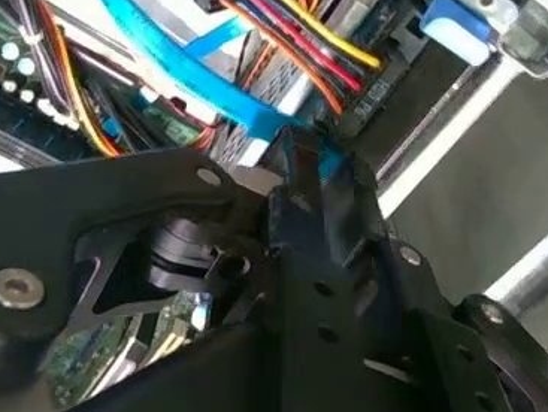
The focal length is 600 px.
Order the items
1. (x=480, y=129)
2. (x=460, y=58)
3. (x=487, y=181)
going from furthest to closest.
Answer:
(x=480, y=129)
(x=487, y=181)
(x=460, y=58)

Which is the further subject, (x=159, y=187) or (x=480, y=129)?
(x=480, y=129)

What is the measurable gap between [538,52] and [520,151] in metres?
0.088

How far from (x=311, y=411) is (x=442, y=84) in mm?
110

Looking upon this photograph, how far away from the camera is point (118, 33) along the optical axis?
0.302 metres

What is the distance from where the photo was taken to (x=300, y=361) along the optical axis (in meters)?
0.074

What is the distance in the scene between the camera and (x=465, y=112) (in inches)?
6.12

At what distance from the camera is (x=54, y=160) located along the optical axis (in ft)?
0.956

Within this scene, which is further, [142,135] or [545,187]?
[142,135]

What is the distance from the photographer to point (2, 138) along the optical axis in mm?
287

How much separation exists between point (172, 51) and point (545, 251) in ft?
0.375

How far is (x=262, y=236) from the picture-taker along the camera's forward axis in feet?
0.369

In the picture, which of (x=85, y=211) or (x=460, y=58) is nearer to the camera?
(x=85, y=211)

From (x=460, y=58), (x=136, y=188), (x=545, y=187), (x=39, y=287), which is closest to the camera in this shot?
(x=39, y=287)

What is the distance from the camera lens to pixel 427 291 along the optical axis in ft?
0.376

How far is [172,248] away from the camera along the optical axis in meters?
0.104

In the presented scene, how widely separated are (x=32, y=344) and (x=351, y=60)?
0.354ft

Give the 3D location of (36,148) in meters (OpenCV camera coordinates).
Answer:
(-0.114, -0.028, 0.286)

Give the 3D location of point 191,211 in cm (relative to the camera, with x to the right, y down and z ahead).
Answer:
(-1.4, 0.1, 10.2)

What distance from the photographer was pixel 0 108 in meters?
0.288

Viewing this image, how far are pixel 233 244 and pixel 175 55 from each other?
0.065 metres

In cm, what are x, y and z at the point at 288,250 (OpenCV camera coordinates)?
(0.2, 0.7, 9.6)

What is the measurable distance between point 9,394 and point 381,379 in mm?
52
